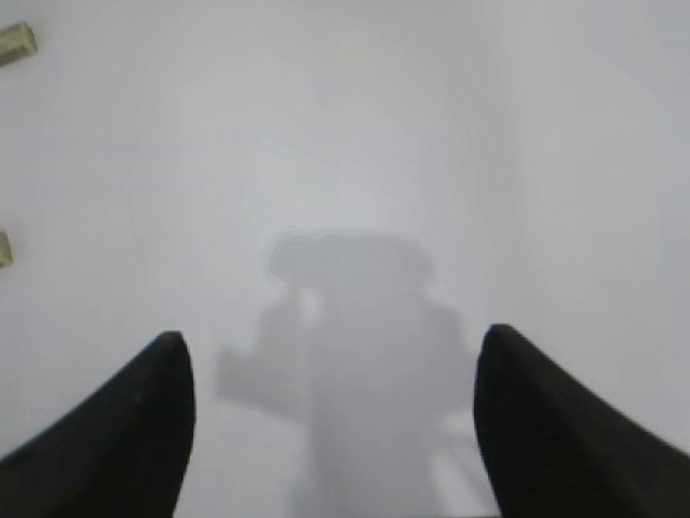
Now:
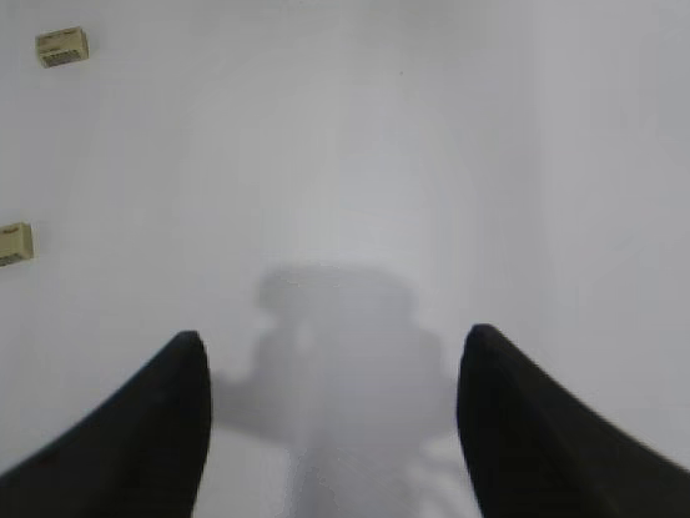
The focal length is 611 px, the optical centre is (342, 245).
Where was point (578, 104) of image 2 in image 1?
[544, 27]
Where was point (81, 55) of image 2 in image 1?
[30, 51]
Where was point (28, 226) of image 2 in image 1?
[3, 232]
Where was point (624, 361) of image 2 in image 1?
[619, 282]
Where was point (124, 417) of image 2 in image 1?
on the gripper
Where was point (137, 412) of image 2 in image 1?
on the gripper
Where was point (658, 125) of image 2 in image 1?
[629, 37]
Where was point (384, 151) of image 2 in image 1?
[352, 105]
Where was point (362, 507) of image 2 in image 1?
[375, 462]
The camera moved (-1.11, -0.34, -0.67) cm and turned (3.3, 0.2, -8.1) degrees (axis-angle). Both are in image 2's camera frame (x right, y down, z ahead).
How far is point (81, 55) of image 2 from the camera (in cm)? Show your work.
In image 1: (30, 51)
Lens distortion: small
With the camera's turn undone = (30, 51) rotated by (-3.3, -0.2, 8.1) degrees = (61, 48)
Shift in x = 61 - 81 = -20 px
Pixels from centre = 61 - 342 = -281 px
Depth = (focal length * move right - pixels from centre * move ahead) / shift = (611 * (-1.11) - (-281) * (-0.67)) / (-20) = (-678.21 - 188.27) / (-20) = -866.48 / (-20) = 43.3 cm
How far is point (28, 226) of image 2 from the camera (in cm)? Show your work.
In image 1: (3, 232)
Lens distortion: small
With the camera's turn undone = (3, 232) rotated by (-3.3, -0.2, 8.1) degrees = (4, 219)
Shift in x = 4 - 28 = -24 px
Pixels from centre = 4 - 342 = -338 px
Depth = (focal length * move right - pixels from centre * move ahead) / shift = (611 * (-1.11) - (-338) * (-0.67)) / (-24) = (-678.21 - 226.46) / (-24) = -904.67 / (-24) = 37.7 cm
